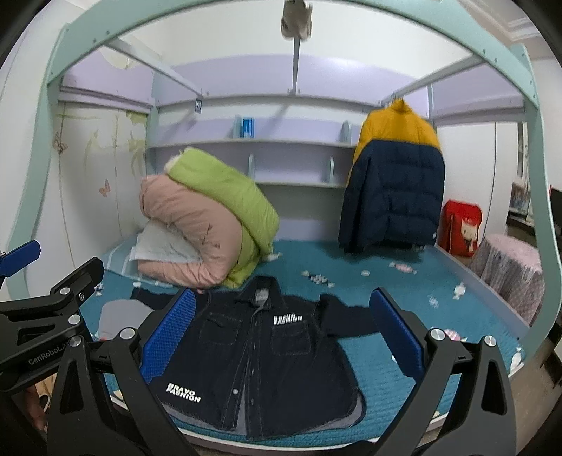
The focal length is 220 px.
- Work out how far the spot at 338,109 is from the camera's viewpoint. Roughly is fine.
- 116 centimetres
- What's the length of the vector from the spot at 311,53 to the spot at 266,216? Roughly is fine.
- 107 centimetres
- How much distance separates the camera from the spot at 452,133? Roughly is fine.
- 112 centimetres
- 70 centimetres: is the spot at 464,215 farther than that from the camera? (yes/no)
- yes
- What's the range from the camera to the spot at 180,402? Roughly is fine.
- 35 centimetres
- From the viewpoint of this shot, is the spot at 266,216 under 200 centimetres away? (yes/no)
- yes
